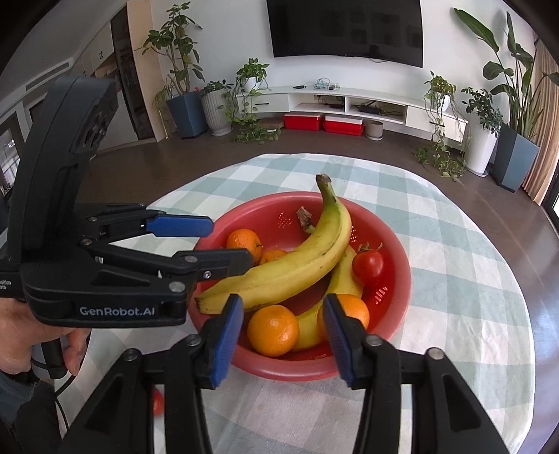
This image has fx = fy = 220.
does pixel 276,357 sit further than 7 cm away from the lens
Yes.
Pixel 246,420 vs pixel 151,240, which is nearer the lens? Reply in plain English.
Pixel 246,420.
Quick one: pixel 361,332 nearer the lens than the bowl at 299,367?
Yes.
Tell me how far into the scene the orange at 273,329 sits, measured from the camera. Reply in plain English.
12.9 cm from the camera.
Along the viewing direction, how far away is pixel 325,335? Reply in plain English.
15.2 cm.
From pixel 378,230, how far is the bowl at 299,367? Reply in plain English.
Looks like 14.4 cm.
Depth-wise, how much farther is pixel 271,113 than pixel 378,230? Reply in plain English.
Roughly 184.1 cm.
